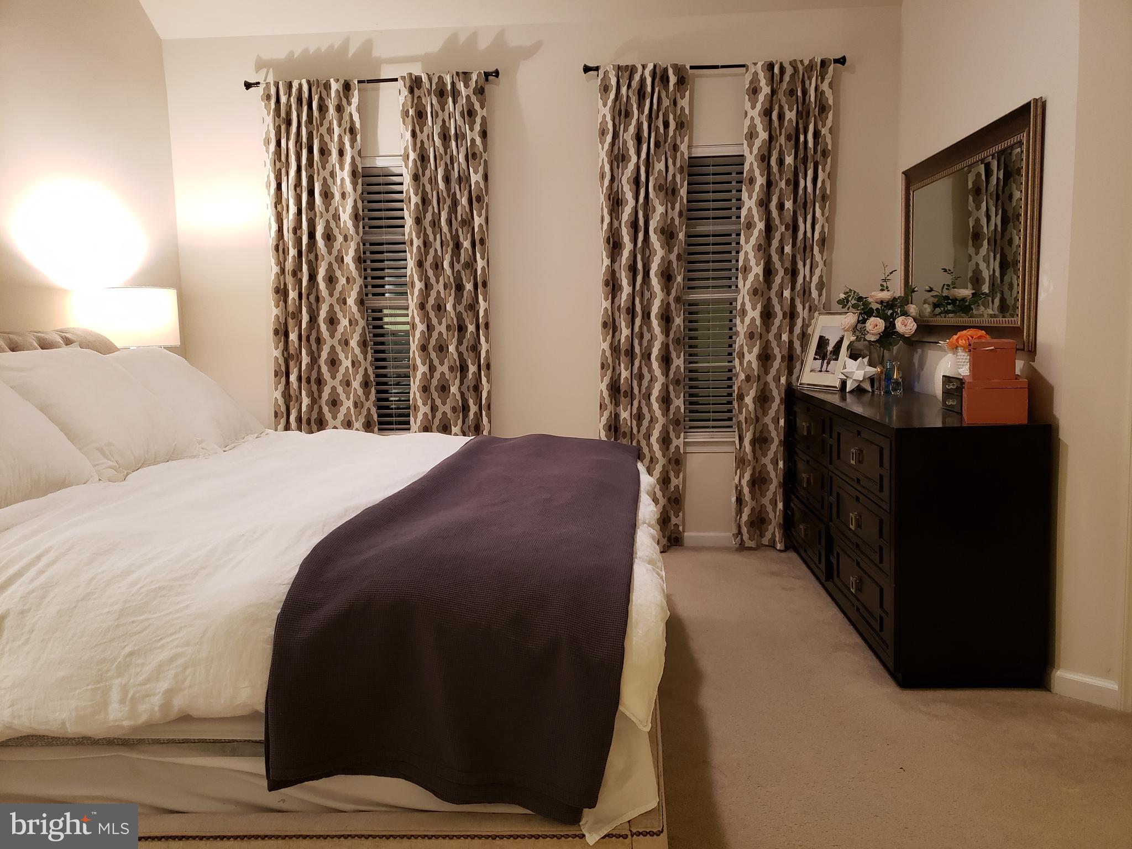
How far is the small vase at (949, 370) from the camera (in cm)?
326.8
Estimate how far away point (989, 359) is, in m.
2.72
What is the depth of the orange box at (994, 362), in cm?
277.7
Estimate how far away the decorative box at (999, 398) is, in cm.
277.5
